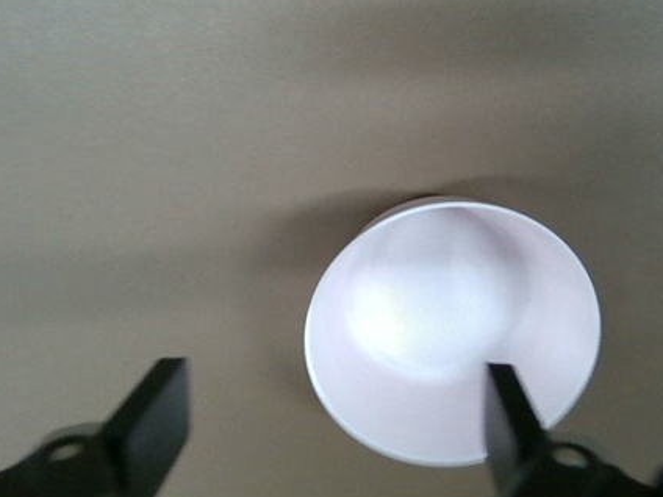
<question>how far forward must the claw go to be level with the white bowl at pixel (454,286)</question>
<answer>About 11.6 centimetres along the axis.</answer>
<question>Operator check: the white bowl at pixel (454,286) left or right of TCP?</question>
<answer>I'm going with right.</answer>
